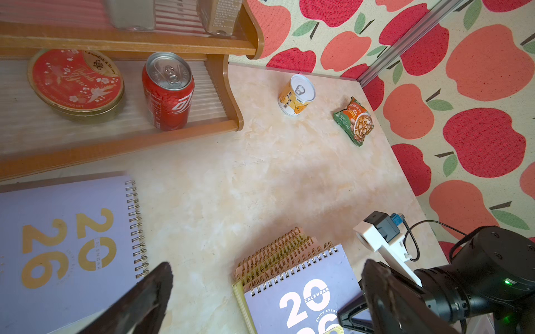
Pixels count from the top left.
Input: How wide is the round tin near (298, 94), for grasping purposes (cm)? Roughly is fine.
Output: 7
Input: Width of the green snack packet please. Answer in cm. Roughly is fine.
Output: 11
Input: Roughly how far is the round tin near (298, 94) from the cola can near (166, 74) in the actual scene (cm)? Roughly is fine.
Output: 29
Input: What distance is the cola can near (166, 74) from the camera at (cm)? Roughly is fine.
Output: 24
